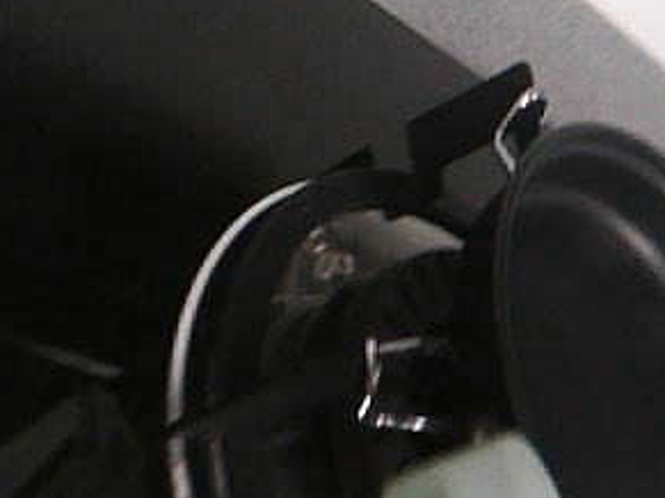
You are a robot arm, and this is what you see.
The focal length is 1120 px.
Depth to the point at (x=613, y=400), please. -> In camera coordinates, the point at (x=613, y=400) has a depth of 306 mm.
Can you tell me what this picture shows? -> A blurry close-up shows a dark pan at the right beside a gas burner with black supports and a shiny curved rim, with a grey surface in the top right.
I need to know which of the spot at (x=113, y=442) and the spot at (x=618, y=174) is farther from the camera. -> Out of the spot at (x=113, y=442) and the spot at (x=618, y=174), the one further from the camera is the spot at (x=618, y=174).
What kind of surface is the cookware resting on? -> A dark stove top
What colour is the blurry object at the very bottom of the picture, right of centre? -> It is a pale greenish white.
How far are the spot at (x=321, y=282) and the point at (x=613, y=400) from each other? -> The spot at (x=321, y=282) and the point at (x=613, y=400) sit about 88 mm from each other.
